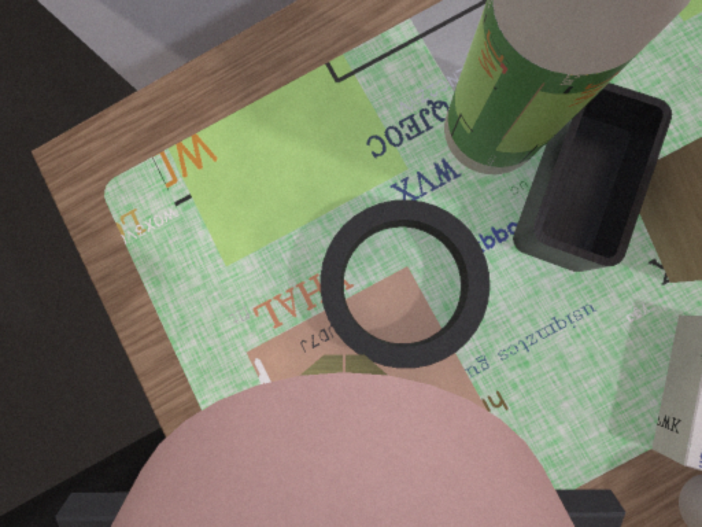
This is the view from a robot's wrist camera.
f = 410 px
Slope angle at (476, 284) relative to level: 1°
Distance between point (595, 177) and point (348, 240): 164 mm
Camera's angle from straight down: 7°
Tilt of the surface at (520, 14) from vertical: 0°
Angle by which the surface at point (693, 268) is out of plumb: 0°
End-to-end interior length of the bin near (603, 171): 93 mm
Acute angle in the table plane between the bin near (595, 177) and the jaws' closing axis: 69°
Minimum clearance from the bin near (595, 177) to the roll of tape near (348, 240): 27 mm
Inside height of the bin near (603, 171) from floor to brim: 31 mm
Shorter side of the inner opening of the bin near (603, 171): 42 mm
